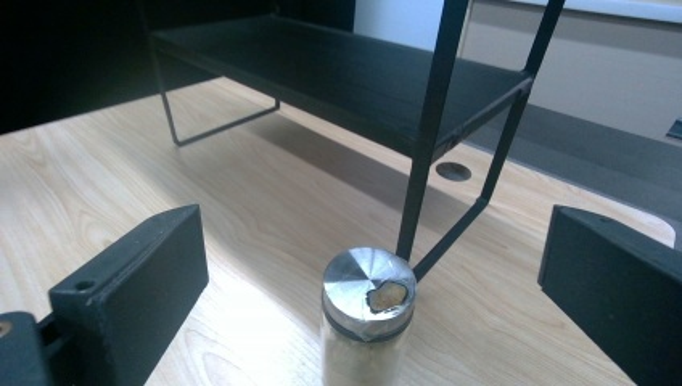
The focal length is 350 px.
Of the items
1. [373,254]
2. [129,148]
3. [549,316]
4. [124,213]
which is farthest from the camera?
[129,148]

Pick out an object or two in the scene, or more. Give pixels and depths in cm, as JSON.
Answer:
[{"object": "small jar", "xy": [369, 314], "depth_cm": 21.7}]

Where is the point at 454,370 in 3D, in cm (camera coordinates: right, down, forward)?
(10.7, 16.4, 32.2)

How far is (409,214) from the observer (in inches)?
12.07

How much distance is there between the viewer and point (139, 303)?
65mm

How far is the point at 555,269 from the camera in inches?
3.51

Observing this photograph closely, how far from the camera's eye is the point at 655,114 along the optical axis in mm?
1274

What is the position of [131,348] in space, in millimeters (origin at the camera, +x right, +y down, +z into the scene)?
(-38, 28, 63)

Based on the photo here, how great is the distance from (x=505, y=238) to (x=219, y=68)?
42.5 cm

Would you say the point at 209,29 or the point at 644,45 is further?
the point at 644,45

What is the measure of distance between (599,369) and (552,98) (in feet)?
4.707

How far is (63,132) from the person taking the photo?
657 mm

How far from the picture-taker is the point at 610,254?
0.243ft

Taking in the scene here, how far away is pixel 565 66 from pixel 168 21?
1.456 metres

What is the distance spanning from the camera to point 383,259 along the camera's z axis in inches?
9.89

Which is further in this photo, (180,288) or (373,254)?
(373,254)

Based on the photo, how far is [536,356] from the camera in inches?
13.16

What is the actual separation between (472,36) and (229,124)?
51.79 inches
